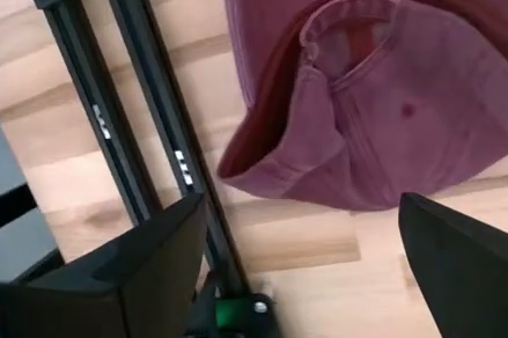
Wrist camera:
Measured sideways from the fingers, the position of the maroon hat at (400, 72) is 7.2 cm to the right.
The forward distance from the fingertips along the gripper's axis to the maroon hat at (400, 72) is 14.4 cm.
